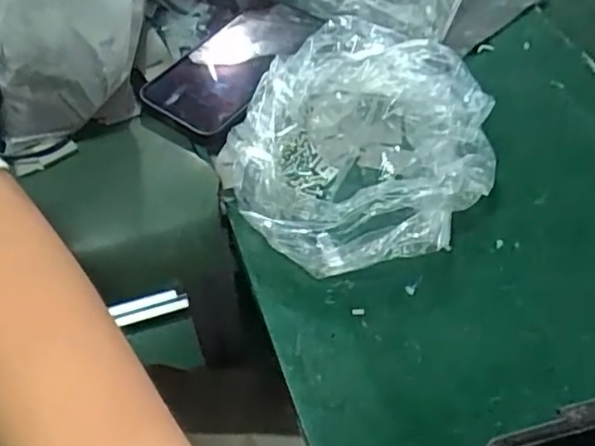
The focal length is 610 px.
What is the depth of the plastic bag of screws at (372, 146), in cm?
37.7
